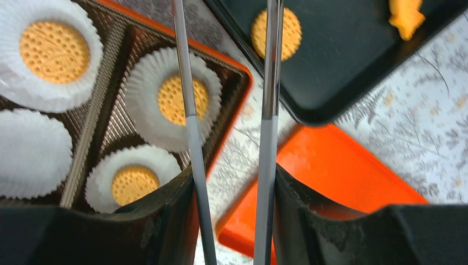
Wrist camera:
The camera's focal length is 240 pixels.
Relative to the black tray @ x=353, y=49, which way is the round orange cookie @ x=171, y=107 in the photo: right or left? left
Would the fingertips undershoot the level of the black tray @ x=353, y=49 were the gripper moved 10 inches forward along its axis? no
